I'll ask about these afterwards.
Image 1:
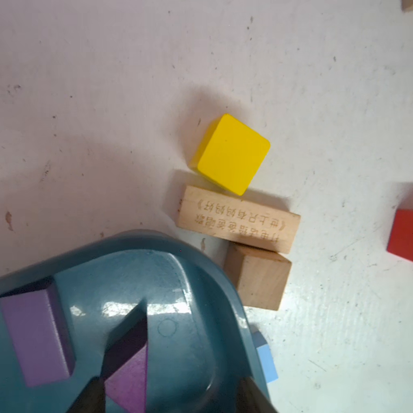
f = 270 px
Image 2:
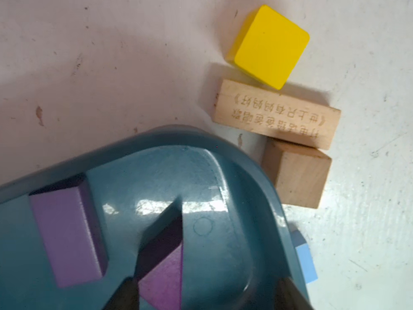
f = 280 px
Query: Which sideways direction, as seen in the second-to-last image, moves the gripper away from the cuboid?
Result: right
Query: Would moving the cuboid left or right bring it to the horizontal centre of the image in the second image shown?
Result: right
